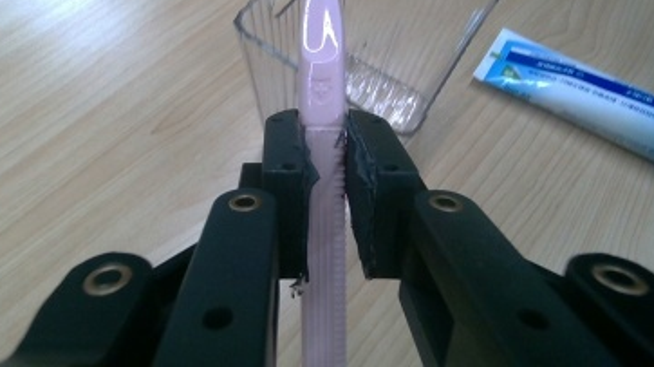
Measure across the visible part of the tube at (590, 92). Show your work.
Physical size ≈ 3.9 cm
Edge pixels: (576, 124), (600, 72)
Size in the image = √((600 − 576)² + (124 − 72)²) = 57 px
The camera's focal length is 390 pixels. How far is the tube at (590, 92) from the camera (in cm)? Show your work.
Depth = focal length × physical size ÷ size in the image = 390 × 3.9 ÷ 57 = 26.7 cm
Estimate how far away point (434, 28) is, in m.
0.24
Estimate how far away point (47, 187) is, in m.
0.25
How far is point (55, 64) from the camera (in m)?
0.29
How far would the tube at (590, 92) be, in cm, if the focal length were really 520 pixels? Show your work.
Depth = focal length × physical size ÷ size in the image = 520 × 3.9 ÷ 57 = 35.6 cm
